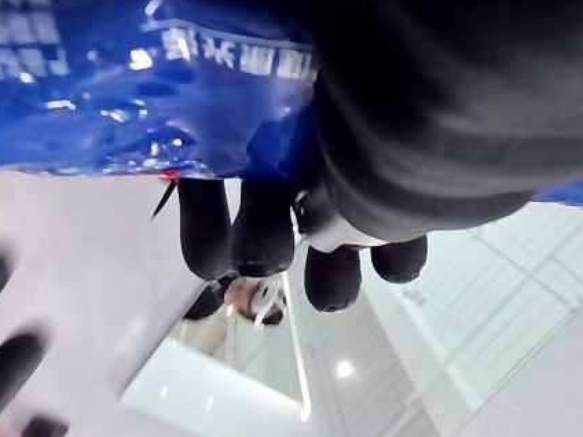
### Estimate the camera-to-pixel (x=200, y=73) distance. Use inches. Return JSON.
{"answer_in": 3}

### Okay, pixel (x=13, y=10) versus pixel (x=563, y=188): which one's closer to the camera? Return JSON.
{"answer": "pixel (x=13, y=10)"}

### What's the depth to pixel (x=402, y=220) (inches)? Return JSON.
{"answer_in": 3}

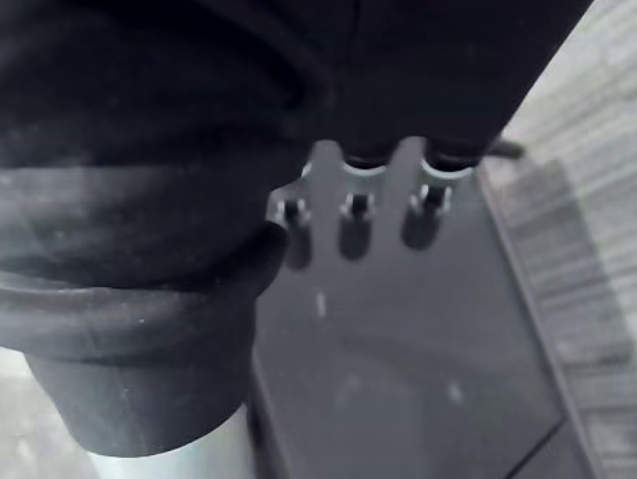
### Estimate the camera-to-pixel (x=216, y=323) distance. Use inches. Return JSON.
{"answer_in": 2}

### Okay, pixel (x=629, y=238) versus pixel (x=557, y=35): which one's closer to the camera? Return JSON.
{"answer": "pixel (x=557, y=35)"}

